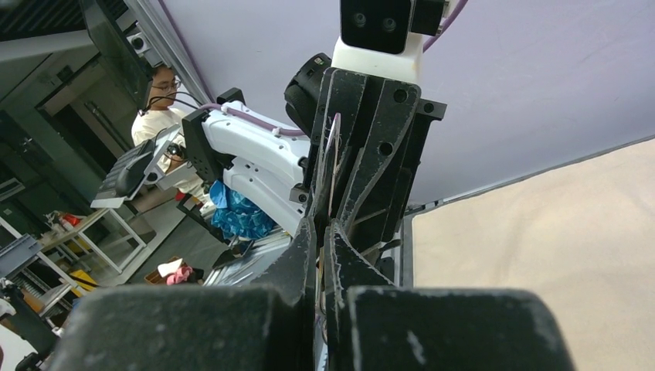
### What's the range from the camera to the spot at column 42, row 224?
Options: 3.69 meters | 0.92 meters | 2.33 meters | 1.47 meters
3.69 meters

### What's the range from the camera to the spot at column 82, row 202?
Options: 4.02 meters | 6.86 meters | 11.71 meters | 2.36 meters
4.02 meters

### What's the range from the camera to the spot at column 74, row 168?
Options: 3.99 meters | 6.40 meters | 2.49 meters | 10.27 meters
3.99 meters

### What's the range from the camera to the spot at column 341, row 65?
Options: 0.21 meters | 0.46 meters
0.21 meters

